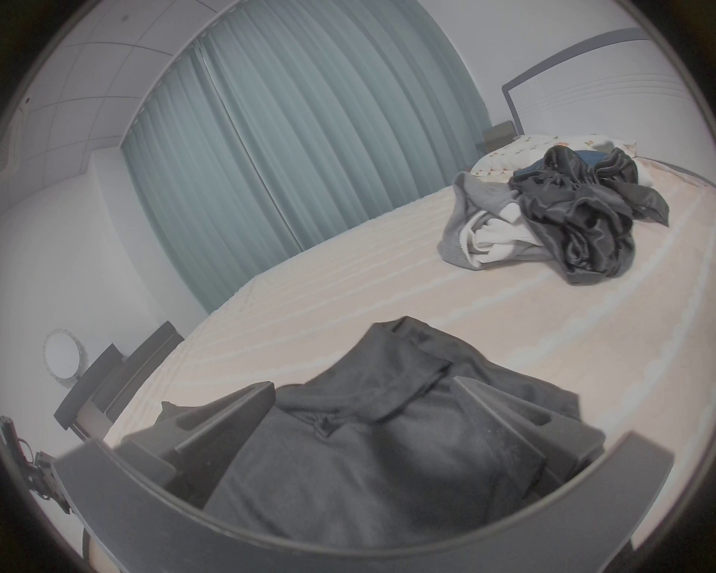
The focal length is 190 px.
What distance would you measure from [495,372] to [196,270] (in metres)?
2.517

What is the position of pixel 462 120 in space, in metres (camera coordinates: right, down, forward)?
(0.742, -1.170, 0.987)

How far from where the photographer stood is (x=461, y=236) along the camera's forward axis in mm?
241

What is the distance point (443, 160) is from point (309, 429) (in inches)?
61.16

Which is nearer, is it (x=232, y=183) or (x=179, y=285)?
(x=232, y=183)

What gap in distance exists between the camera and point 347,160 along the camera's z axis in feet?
3.869

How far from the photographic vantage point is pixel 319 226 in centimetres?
143.1

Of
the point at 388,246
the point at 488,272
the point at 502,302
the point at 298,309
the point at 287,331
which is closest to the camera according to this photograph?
the point at 502,302

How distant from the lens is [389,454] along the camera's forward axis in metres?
0.103

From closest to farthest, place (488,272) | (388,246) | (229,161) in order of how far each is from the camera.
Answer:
(488,272) → (388,246) → (229,161)

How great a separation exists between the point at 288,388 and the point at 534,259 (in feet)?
1.045

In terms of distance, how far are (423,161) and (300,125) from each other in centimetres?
89.1

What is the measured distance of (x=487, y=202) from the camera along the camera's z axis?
0.212 m

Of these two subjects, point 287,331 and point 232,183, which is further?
point 232,183

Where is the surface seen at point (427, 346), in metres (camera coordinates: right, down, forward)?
(0.059, 0.050, 0.153)

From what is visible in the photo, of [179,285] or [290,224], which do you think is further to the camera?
[179,285]

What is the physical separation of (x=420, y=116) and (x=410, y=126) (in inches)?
4.43

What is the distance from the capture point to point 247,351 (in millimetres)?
337

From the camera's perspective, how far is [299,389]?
0.570 feet

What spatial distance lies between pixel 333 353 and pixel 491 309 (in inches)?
7.23

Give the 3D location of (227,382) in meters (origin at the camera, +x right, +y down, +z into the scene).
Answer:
(-0.220, 0.162, 0.270)

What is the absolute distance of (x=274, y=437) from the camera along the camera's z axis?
14.7 centimetres

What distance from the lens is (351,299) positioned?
0.328 metres
